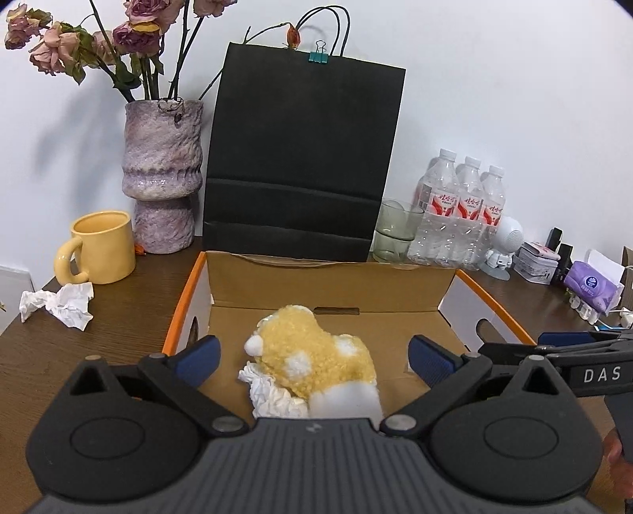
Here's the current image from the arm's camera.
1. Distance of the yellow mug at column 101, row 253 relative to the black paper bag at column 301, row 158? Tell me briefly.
Around 30.2cm.
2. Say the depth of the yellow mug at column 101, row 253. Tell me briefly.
Approximately 31.3cm.
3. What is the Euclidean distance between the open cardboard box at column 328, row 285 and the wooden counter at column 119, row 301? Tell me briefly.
26.6cm
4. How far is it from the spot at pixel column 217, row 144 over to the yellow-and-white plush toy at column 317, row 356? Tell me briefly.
31.3cm
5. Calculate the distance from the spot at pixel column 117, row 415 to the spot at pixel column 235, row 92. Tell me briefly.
~40.0cm
